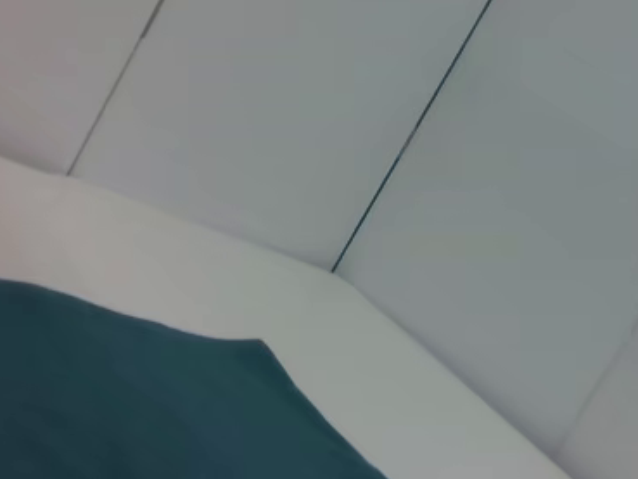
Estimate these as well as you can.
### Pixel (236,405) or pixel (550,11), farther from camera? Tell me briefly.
I'd go with pixel (550,11).

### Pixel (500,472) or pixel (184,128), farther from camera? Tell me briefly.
I'd go with pixel (184,128).

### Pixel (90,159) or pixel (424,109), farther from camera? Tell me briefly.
I'd go with pixel (424,109).

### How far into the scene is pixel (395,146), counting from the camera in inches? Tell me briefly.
48.9 in from the camera.

